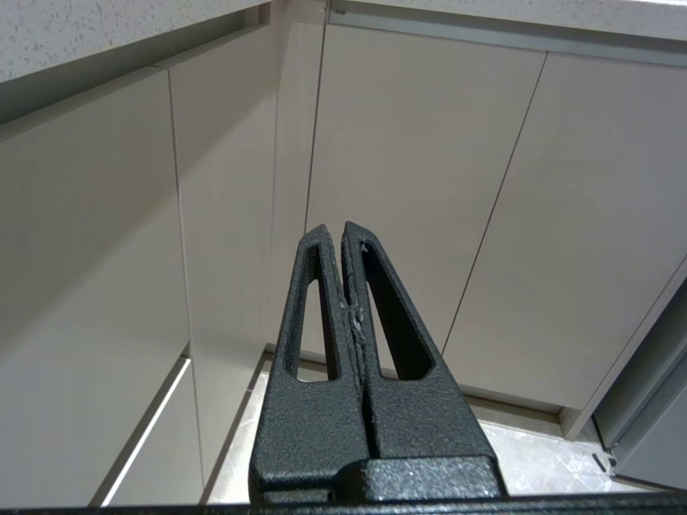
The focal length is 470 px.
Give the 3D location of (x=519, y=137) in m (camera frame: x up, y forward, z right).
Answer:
(0.186, 0.753, 0.268)

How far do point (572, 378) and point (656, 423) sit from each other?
15.2cm

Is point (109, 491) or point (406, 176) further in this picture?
point (406, 176)

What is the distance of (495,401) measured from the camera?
1.148 meters

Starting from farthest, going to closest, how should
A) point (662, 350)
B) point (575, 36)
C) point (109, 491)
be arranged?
point (662, 350) → point (575, 36) → point (109, 491)

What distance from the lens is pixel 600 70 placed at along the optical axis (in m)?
0.688

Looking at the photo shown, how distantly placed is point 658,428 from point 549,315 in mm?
288

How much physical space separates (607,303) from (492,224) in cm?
26.6

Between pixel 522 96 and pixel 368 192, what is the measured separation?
0.931 feet

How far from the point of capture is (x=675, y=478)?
976 millimetres

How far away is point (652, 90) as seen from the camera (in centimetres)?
69.2

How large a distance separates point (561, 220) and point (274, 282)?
0.550m

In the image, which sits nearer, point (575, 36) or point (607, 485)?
point (575, 36)

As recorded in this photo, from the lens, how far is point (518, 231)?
835 mm

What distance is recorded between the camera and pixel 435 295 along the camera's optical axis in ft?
3.070

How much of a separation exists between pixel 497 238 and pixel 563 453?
55.8 cm

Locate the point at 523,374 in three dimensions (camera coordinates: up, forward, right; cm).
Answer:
(-24.5, 100.8, 37.0)

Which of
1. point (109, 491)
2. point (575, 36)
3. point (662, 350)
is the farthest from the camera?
point (662, 350)

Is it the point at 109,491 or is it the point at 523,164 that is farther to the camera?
the point at 523,164

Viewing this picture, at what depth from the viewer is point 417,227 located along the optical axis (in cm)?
86.6

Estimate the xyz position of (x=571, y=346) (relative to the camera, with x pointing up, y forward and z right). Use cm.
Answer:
(-17.5, 95.0, 44.0)

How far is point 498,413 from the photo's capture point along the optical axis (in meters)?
1.127

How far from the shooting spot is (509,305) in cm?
92.0
